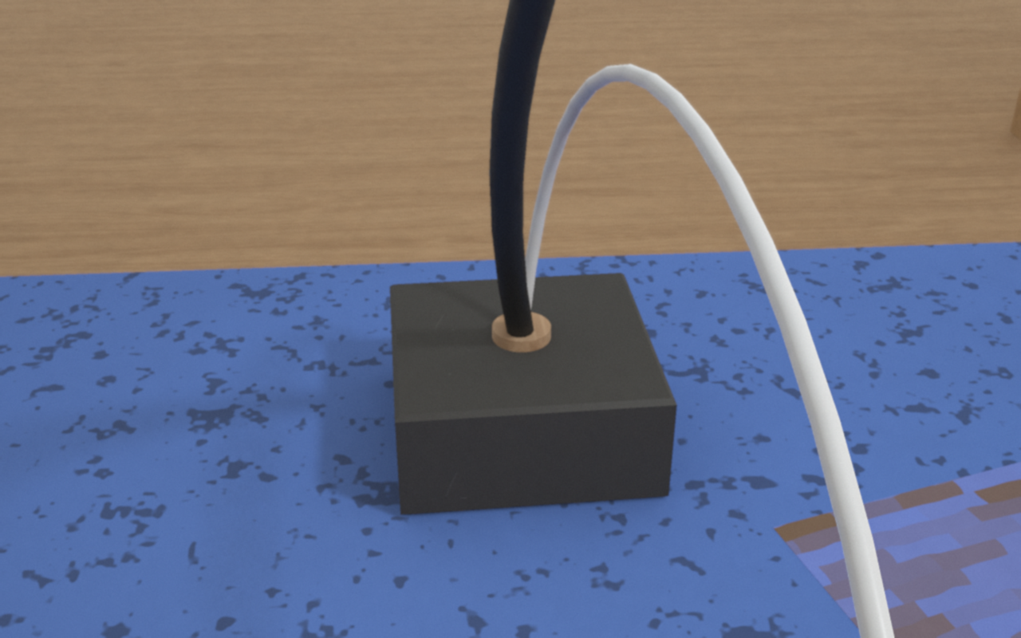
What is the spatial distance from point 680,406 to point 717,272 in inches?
5.11

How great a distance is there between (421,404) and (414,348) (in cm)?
4.0

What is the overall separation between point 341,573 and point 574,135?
284.9cm

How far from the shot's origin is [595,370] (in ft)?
1.48

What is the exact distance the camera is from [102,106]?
338.4 cm

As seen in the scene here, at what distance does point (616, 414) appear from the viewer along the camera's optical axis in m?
0.43

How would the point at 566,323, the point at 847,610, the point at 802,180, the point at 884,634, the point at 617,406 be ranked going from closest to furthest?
the point at 884,634 < the point at 847,610 < the point at 617,406 < the point at 566,323 < the point at 802,180

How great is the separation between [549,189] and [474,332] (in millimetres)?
70

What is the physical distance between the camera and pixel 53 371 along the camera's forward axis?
536mm

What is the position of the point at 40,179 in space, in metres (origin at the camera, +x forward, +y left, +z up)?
(2.935, 1.193, 0.355)

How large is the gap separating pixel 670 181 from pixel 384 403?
248.7cm

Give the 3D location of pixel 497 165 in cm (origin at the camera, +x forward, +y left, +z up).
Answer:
(35.9, 0.4, 4.8)

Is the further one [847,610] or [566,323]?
[566,323]

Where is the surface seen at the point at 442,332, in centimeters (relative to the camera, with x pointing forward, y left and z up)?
(47.5, 2.8, -0.5)

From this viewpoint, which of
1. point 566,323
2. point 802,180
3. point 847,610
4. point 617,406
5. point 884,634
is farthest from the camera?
point 802,180

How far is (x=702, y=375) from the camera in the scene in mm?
533

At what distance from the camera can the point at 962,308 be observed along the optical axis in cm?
58.7

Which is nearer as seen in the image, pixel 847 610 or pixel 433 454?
pixel 847 610

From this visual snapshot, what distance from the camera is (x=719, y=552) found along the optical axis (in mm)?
431

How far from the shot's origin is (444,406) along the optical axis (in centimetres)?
42.9

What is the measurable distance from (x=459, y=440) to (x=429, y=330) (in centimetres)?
6.2

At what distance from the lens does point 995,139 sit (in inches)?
124.97
